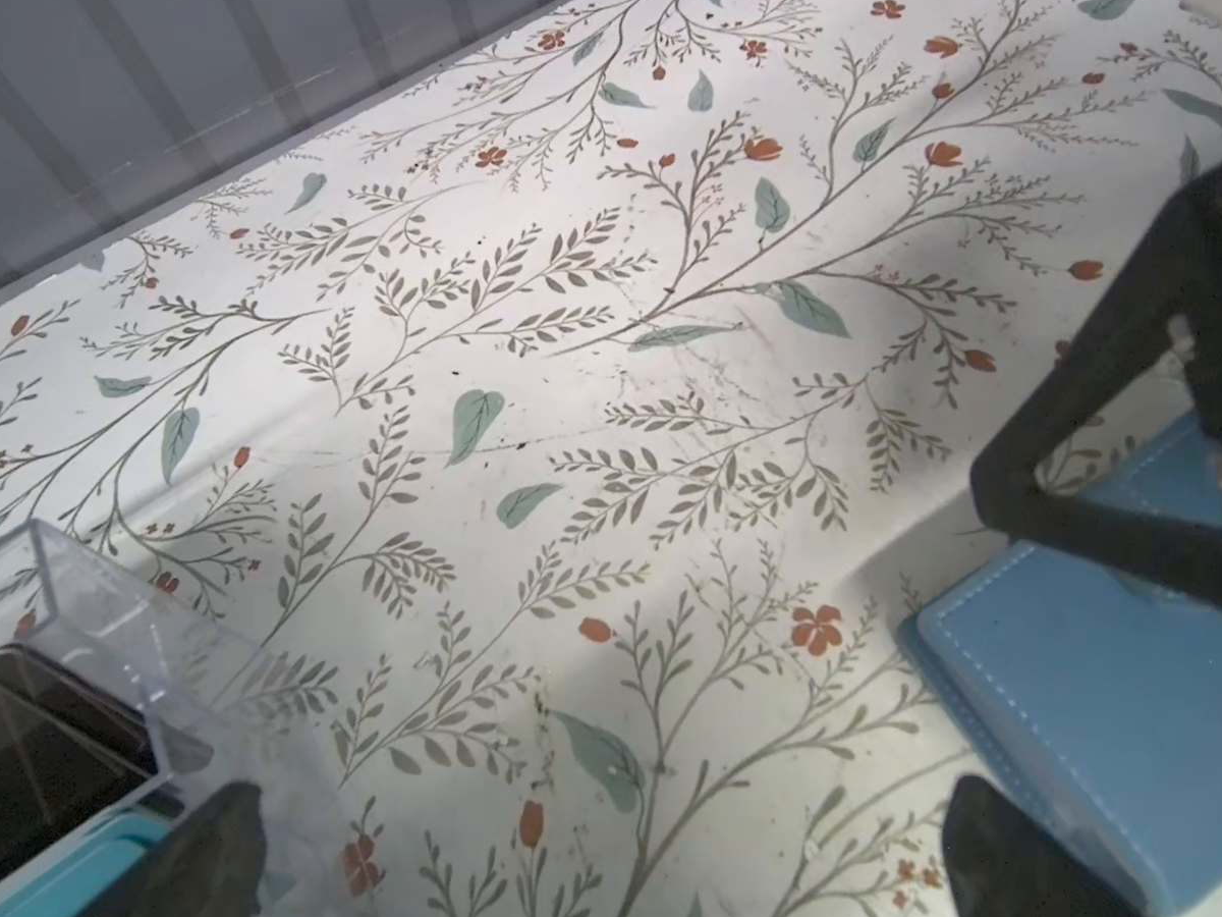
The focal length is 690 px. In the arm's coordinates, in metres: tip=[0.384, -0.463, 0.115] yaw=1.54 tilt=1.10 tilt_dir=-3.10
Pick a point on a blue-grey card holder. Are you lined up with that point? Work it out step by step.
Blue-grey card holder: at (1158, 723)
Spot straight below the gripper: (643, 882)
Error right in the picture ≈ 0.114 m
Error up in the picture ≈ 0.024 m
Picture right, in the arm's axes = (cos(yaw), sin(yaw)) = (cos(1.54), sin(1.54)) = (0.031, 1.000)
Picture up, in the arm's axes = (-sin(yaw), cos(yaw)) = (-1.000, 0.031)
Move = error right × picture right + error up × picture up = 0.114 × (0.031, 1.000) + 0.024 × (-1.000, 0.031) = (-0.020, 0.115) m
Target = tip + move = (0.384, -0.463) + (-0.020, 0.115) = (0.364, -0.348) m
Distance to move = √((-0.020)² + 0.115²) = 0.117 m
Lined up (within 0.02 m)? 0.117 ≥ 0.02, so no
